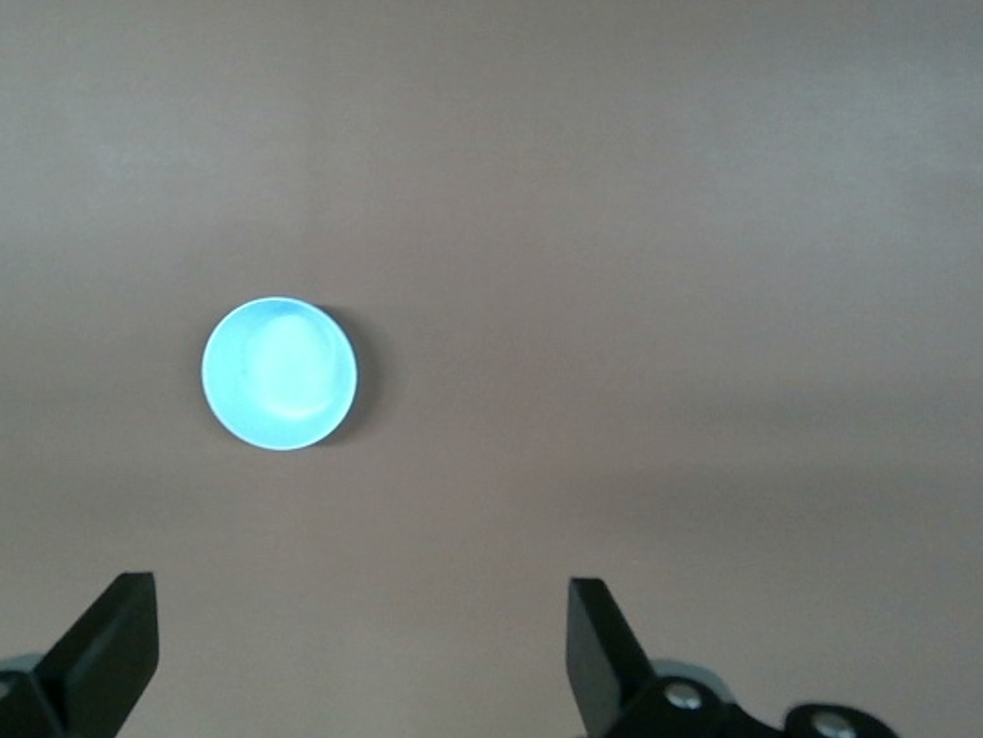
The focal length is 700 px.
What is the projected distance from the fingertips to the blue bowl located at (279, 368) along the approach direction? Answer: Around 16.3 in forward.
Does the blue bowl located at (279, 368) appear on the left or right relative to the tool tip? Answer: Left, that's it.
